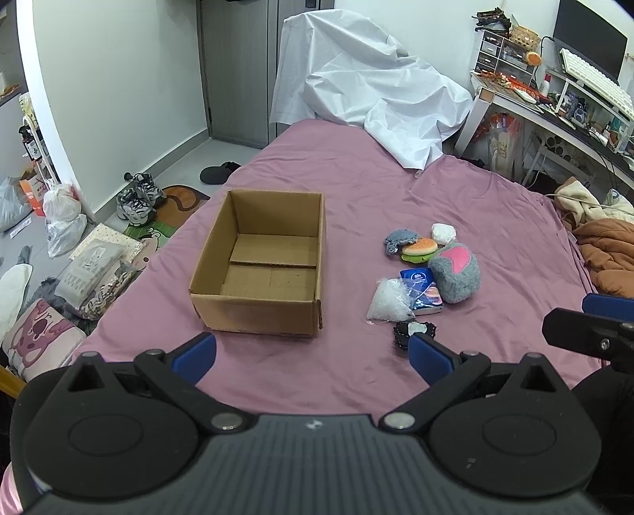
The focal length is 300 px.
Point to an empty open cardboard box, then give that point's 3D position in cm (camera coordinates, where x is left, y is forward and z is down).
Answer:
(262, 273), at (8.0, 45.5, 1.4)

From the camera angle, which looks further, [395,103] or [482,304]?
[395,103]

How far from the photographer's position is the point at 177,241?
486 millimetres

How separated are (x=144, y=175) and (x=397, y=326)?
132.2 centimetres

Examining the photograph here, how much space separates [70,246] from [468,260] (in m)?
1.486

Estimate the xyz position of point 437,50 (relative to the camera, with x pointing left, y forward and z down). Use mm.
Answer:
(-485, 855, -837)

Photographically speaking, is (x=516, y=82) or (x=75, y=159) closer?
(x=516, y=82)

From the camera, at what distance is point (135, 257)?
3.351 feet

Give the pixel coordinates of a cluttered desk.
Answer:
[555, 103]

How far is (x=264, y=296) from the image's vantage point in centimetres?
42.5

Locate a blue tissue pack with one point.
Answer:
(422, 289)

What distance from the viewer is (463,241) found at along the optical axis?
50.5cm

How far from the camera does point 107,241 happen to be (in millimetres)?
1042

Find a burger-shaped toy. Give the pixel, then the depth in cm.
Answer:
[420,250], 44.5 cm

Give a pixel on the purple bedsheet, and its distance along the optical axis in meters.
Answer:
(396,190), 0.603 meters

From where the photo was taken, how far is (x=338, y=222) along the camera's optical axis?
530 mm

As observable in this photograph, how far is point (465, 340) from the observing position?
0.376 m

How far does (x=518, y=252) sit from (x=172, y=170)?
5.261ft

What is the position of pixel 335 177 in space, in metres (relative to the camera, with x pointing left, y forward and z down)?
(-0.047, 0.625, -0.190)

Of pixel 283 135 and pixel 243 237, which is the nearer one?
pixel 243 237

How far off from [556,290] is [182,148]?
1789mm

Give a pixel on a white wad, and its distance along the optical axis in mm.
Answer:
(443, 233), 482 mm

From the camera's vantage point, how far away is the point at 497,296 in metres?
0.421
